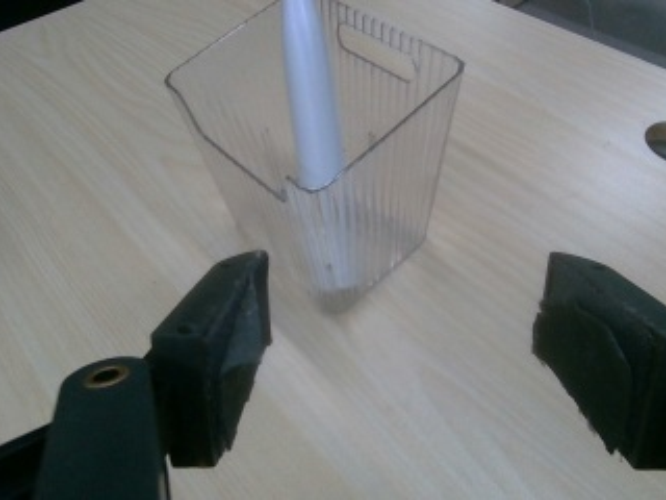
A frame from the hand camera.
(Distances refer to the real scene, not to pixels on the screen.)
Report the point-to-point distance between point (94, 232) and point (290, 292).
5.6 inches.
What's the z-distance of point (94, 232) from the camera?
12.0 inches.
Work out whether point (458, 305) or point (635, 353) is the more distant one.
Point (458, 305).
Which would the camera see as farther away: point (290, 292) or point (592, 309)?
Point (290, 292).
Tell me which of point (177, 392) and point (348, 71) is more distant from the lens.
Point (348, 71).
